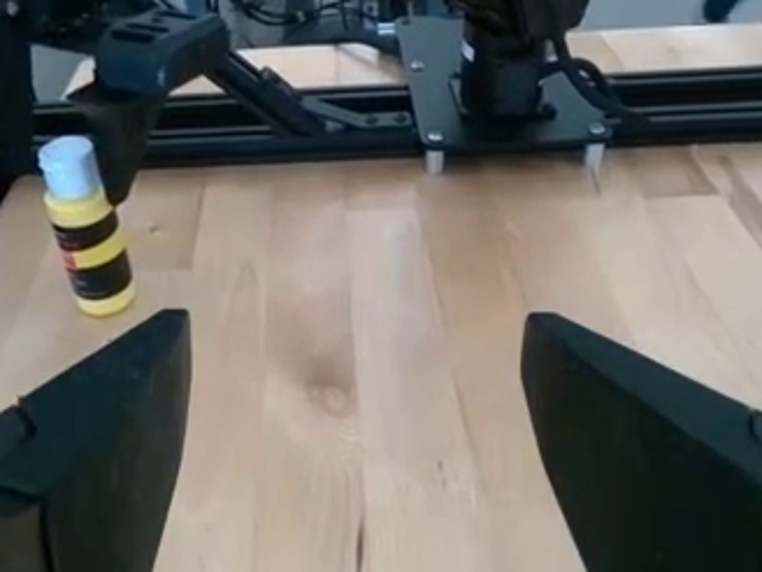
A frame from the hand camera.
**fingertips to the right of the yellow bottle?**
yes

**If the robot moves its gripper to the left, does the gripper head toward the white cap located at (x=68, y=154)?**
yes

